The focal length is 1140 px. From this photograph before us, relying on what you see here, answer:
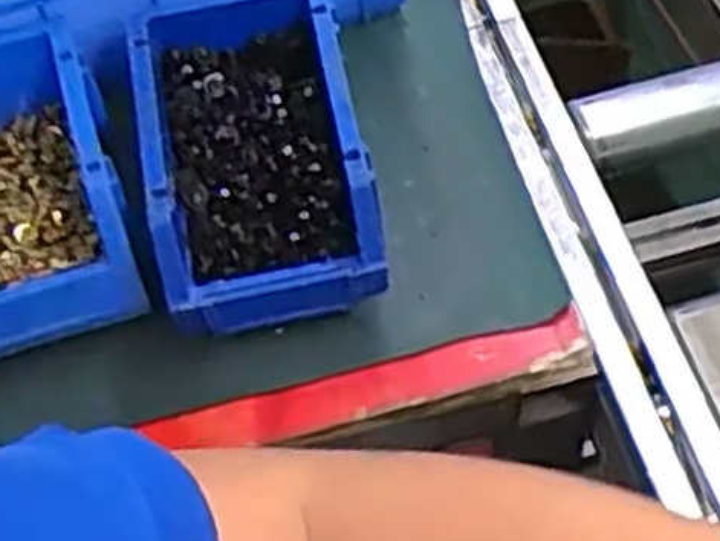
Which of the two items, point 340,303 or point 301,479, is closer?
point 301,479

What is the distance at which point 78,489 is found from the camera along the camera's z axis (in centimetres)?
32.0

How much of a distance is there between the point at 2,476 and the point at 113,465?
0.107ft

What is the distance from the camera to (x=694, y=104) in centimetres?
65.5

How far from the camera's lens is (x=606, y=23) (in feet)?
3.73

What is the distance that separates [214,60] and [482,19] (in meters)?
0.19

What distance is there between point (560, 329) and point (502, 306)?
1.15 inches

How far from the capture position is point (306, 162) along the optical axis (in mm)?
526

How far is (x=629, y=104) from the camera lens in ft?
2.15

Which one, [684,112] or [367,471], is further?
[684,112]

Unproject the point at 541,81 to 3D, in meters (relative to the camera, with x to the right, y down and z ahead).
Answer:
(0.106, -0.110, 0.661)

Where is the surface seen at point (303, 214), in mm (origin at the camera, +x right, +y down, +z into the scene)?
(-26, -25, 520)

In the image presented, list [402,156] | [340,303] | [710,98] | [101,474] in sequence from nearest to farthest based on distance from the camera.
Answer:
1. [101,474]
2. [340,303]
3. [402,156]
4. [710,98]

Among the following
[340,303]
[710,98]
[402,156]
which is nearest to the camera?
[340,303]

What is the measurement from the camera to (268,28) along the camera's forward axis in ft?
1.88

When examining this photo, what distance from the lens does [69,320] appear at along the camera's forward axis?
521 millimetres

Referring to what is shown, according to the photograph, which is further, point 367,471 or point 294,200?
point 294,200

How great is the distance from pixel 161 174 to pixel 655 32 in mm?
785

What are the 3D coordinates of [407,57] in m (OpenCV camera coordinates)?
(0.026, -0.117, 0.622)

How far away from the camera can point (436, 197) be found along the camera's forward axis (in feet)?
1.90

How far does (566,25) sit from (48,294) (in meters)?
0.76

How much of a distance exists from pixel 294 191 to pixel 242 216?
1.05 inches

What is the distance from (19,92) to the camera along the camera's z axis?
58.1 cm
